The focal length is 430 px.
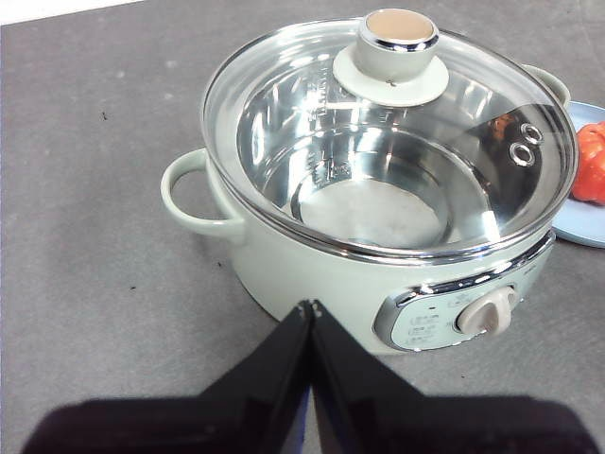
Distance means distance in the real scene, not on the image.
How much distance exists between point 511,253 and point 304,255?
112 mm

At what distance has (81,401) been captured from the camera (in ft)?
1.01

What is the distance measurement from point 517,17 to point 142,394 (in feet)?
2.24

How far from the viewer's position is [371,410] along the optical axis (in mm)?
57

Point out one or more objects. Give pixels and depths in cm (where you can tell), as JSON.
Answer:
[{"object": "empty steel pot", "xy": [368, 203], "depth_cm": 37.3}, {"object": "steamer", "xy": [313, 274], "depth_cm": 24.5}, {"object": "lid", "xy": [397, 142]}]

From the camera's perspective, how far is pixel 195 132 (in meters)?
0.48

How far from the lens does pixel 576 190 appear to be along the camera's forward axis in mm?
413

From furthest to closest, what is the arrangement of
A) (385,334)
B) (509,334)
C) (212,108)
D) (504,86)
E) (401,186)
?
(401,186)
(509,334)
(504,86)
(212,108)
(385,334)

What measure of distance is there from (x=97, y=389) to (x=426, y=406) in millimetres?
322

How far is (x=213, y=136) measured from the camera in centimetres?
26.8

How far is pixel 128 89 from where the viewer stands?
0.53 meters

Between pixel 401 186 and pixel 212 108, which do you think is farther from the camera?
pixel 401 186

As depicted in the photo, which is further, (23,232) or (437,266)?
(23,232)

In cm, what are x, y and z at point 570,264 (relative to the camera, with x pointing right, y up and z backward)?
(22.8, -3.2, -37.8)

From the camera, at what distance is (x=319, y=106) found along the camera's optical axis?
0.35 m

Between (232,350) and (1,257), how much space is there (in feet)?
0.75

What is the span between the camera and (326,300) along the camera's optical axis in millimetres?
258

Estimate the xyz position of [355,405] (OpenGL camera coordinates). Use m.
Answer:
(0.007, -0.028, -0.068)
